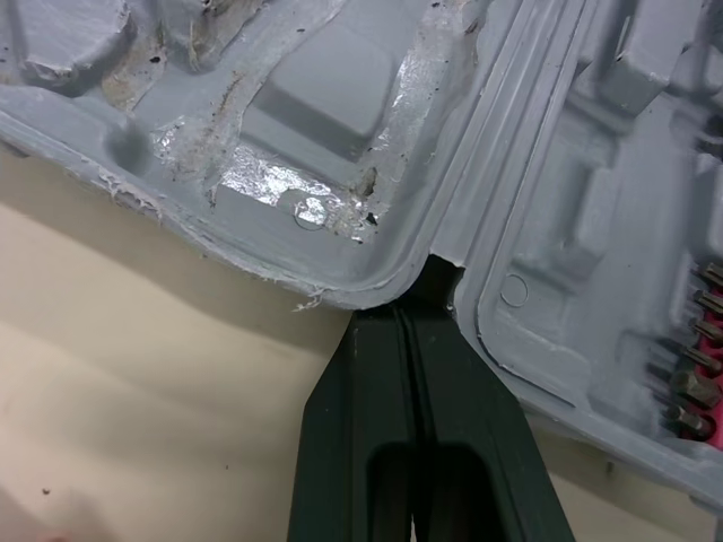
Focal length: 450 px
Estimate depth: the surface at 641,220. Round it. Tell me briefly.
In this image, the depth of the surface at 641,220 is roughly 13 cm.
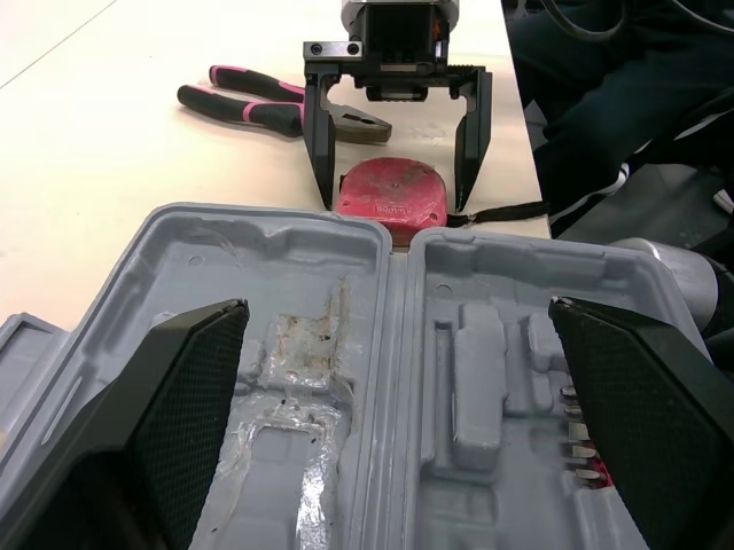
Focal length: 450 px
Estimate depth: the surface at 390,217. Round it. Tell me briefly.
In this image, the depth of the surface at 390,217 is roughly 23 cm.
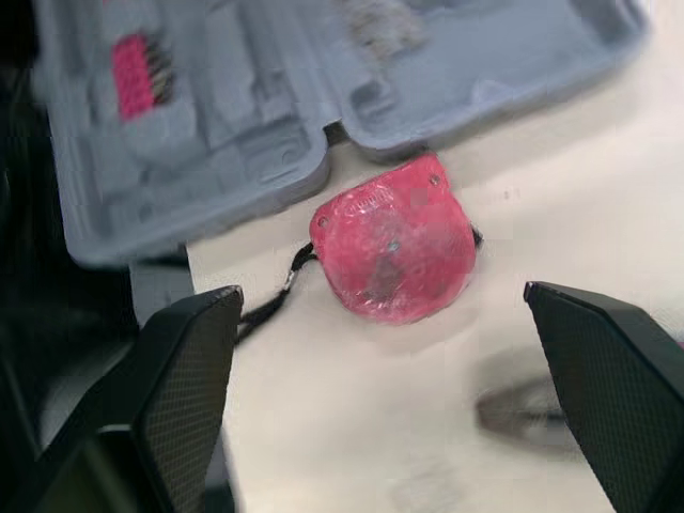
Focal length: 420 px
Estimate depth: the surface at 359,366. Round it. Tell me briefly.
In this image, the depth of the surface at 359,366 is roughly 18 cm.
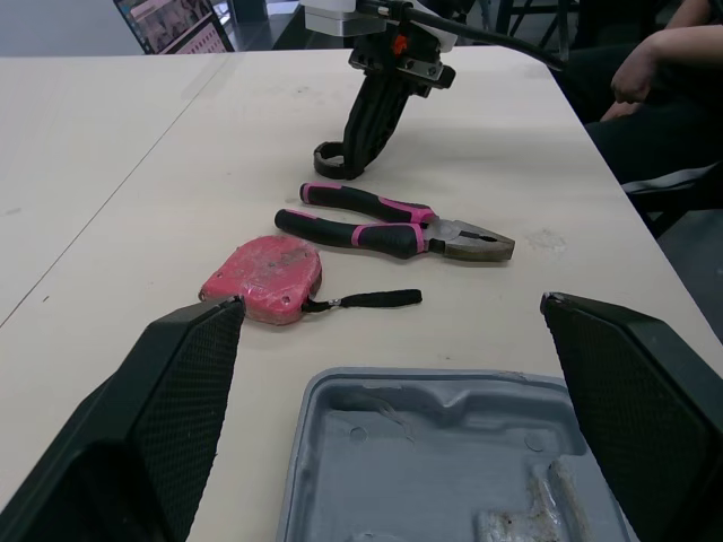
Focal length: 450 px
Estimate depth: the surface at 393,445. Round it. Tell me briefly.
In this image, the depth of the surface at 393,445 is roughly 20 cm.
